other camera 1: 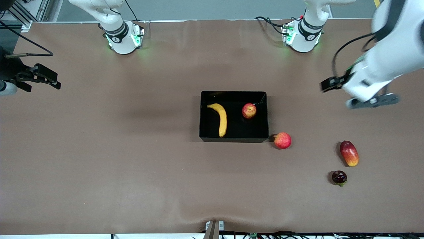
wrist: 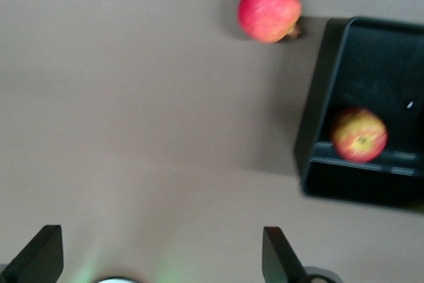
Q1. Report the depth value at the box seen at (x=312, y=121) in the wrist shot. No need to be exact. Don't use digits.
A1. four hundred fifty-four millimetres

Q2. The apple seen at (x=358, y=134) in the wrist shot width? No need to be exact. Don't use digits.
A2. seventy-three millimetres

